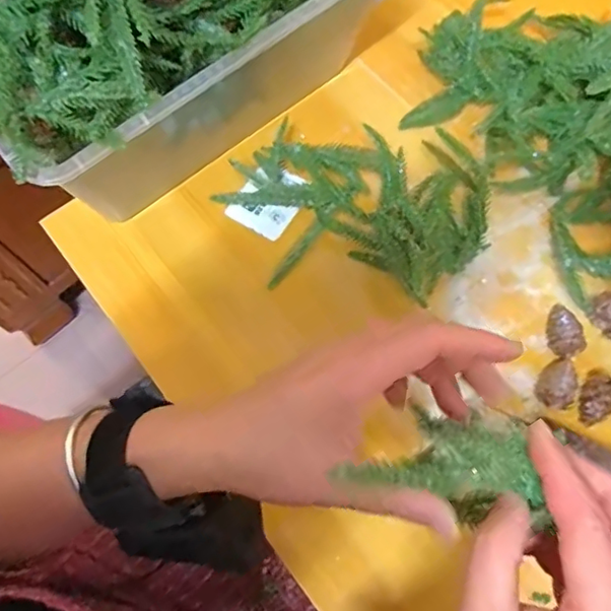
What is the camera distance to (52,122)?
0.31 m

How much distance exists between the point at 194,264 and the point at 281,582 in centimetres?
25.6

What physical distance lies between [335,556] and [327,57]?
368mm

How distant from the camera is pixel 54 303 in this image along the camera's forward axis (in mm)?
917

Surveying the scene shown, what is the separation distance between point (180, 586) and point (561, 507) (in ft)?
1.01

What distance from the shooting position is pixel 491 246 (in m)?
0.44

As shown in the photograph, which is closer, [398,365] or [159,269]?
[398,365]

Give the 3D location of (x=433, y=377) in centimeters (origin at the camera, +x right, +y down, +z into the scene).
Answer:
(6.1, 3.4, 28.0)

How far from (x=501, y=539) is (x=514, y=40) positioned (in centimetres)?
40.2

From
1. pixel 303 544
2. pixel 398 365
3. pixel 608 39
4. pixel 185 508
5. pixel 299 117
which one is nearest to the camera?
pixel 398 365

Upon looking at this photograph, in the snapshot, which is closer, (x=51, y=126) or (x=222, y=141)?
(x=51, y=126)

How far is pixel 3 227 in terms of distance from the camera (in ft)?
2.41

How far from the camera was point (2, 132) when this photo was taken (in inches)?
11.73

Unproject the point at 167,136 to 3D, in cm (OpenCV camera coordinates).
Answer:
(-10.4, -12.7, 44.1)

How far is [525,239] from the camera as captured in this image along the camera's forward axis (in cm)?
44.5

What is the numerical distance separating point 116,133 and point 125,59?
1.55 inches

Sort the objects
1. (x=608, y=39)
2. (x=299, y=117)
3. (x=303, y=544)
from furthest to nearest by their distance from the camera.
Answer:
(x=299, y=117) > (x=608, y=39) > (x=303, y=544)

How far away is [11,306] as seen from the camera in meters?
0.85

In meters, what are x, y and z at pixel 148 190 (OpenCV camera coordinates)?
(-0.124, -0.091, 0.464)

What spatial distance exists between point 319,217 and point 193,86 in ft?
0.47

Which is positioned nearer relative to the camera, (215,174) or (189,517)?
(189,517)

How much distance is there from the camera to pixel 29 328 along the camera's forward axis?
92.1cm

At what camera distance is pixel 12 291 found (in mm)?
831
